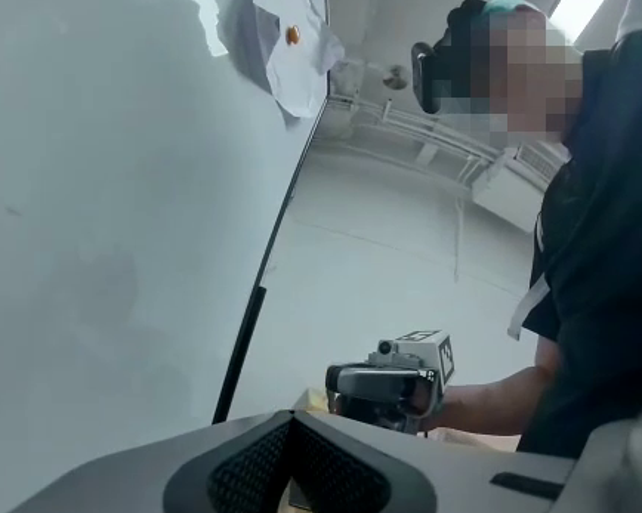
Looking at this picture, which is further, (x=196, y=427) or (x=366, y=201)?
(x=366, y=201)

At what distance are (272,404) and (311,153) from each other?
99.87 inches

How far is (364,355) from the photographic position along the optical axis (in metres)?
1.714

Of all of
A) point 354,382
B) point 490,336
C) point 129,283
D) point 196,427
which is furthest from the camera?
point 490,336

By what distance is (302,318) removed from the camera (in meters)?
1.785

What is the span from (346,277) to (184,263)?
1.810 m

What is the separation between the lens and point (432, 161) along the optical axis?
2.401 m

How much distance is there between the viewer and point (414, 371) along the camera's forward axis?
0.223 metres

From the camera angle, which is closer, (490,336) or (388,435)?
(388,435)

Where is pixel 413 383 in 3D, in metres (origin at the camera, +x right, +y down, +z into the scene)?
(0.107, 0.136, 0.218)

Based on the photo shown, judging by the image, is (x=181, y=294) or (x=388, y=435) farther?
(x=181, y=294)

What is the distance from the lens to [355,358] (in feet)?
5.577

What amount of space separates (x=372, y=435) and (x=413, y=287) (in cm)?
207.6

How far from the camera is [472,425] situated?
223 millimetres

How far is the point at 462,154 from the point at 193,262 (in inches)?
105.87

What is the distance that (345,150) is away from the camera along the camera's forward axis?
243.0 cm

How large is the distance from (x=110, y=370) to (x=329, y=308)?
70.06 inches

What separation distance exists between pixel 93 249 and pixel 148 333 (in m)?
0.091

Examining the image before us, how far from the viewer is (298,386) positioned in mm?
1580

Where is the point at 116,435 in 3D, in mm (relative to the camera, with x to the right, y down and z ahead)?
(-171, 145, 102)

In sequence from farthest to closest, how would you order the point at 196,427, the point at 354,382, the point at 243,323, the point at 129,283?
the point at 243,323
the point at 196,427
the point at 354,382
the point at 129,283

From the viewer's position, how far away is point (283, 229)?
6.846 feet

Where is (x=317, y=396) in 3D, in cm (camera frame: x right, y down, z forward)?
(-0.4, 95.3, 133.8)
